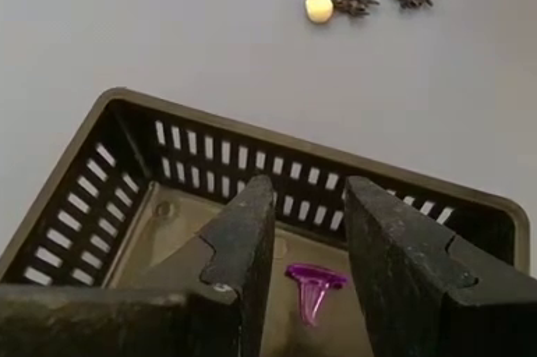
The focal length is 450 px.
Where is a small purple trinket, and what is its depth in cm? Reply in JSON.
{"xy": [315, 278], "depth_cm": 18.1}
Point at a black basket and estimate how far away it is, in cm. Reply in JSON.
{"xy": [148, 142], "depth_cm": 18.1}
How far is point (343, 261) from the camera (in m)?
0.188
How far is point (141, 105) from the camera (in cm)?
16.5
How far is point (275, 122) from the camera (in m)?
0.226
